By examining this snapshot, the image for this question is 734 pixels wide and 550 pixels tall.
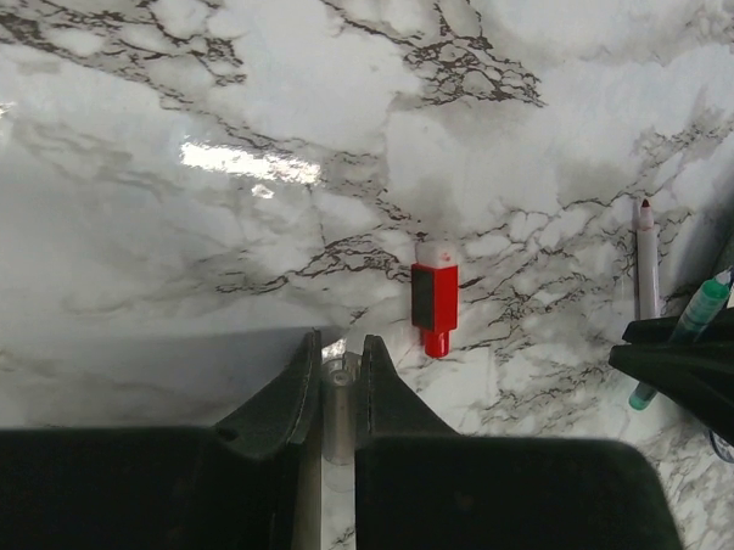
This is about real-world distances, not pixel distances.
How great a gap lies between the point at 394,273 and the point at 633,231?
0.153 metres

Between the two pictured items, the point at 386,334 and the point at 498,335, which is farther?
the point at 498,335

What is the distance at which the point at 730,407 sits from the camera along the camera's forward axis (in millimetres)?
191

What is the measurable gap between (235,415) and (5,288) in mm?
64

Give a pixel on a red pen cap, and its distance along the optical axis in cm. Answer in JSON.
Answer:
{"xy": [435, 308], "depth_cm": 16.2}

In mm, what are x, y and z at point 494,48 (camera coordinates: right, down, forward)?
(46, -81, 171)

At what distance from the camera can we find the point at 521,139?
0.187 m

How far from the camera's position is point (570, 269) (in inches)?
8.69

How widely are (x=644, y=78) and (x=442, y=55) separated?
127 mm

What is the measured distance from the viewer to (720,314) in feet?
0.640

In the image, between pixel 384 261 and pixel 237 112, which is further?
pixel 384 261

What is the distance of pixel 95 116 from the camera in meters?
0.109

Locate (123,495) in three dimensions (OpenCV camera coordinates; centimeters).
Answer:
(-1.6, 1.5, 3.1)

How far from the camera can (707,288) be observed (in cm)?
17.8

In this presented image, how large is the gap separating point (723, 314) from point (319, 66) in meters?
0.186

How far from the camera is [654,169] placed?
0.804ft

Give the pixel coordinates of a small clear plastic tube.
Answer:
[337, 409]

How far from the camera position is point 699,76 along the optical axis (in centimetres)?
25.3

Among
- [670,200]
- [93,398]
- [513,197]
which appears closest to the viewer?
[93,398]
